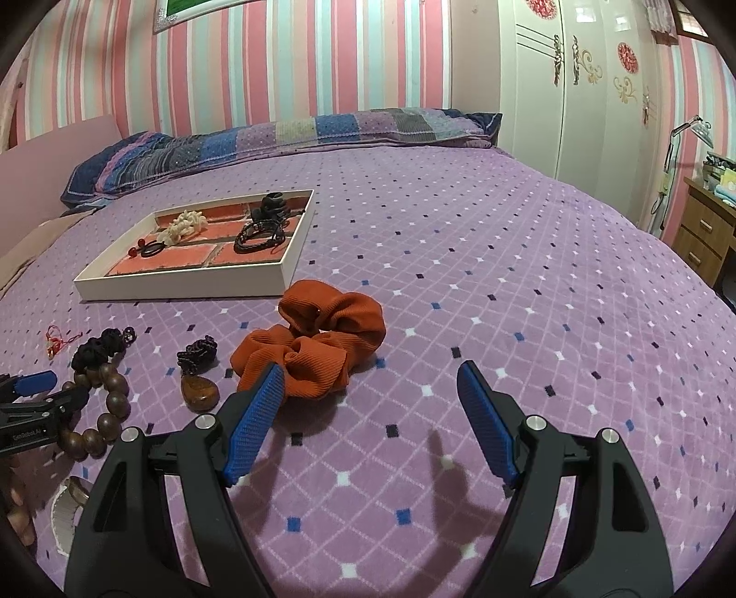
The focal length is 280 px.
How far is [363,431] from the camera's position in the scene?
0.141 metres

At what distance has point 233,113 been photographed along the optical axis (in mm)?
1310

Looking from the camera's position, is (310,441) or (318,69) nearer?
(310,441)

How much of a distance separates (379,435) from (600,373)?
0.541 feet

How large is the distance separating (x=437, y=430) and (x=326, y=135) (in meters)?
1.078

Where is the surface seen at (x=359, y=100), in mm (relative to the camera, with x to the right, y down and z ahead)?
(-44, -1120, 1387)

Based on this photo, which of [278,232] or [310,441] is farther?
[278,232]

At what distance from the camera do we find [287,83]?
1.265 metres

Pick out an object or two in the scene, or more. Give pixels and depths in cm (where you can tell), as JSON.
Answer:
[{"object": "bed", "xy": [505, 257], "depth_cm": 29.3}, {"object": "white wardrobe", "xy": [574, 92]}, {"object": "pink-and-blue striped wall", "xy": [299, 59], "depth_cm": 118.4}]

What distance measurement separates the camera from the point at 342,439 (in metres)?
0.136

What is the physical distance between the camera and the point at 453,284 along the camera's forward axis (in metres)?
0.252

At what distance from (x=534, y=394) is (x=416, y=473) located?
3.48 inches

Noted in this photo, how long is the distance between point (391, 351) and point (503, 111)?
128.3cm

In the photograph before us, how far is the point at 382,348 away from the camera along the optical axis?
19.2cm

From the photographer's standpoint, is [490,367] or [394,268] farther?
[394,268]

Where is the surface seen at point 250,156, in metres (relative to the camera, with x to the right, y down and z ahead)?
(-0.443, -0.516, 0.924)

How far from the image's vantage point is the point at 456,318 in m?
0.212

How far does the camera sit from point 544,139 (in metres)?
1.035
